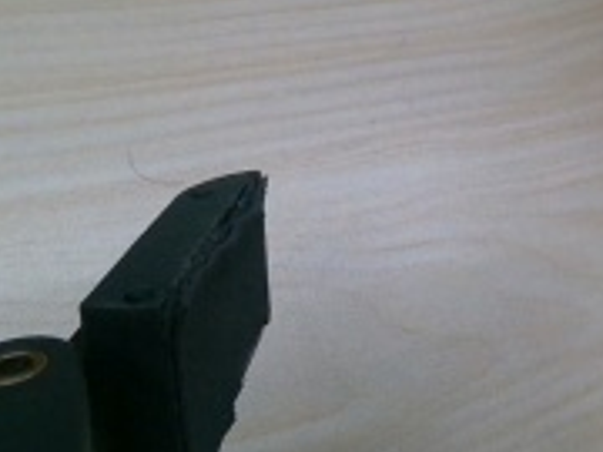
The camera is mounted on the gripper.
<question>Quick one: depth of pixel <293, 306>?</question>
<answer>152 millimeters.</answer>
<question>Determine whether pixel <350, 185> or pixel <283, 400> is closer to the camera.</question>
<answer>Pixel <283, 400>.</answer>
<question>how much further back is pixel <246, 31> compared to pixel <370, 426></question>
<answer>45 millimeters.</answer>
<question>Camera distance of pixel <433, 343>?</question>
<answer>149 millimeters.</answer>
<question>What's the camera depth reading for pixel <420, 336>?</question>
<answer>150 millimeters.</answer>
